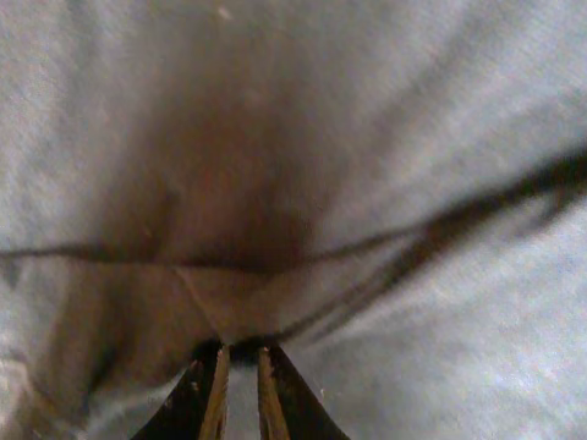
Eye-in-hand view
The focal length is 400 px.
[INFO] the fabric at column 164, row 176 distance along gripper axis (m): 0.036
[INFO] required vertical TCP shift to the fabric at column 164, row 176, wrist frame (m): up: 0.034
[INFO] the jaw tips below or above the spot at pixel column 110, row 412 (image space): above
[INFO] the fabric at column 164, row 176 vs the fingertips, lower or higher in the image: higher
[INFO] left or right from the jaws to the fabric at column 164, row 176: left
